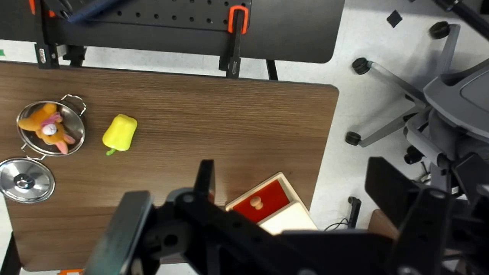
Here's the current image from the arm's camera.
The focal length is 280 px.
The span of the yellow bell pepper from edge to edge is 42 millimetres.
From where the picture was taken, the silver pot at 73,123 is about 471 millimetres away.
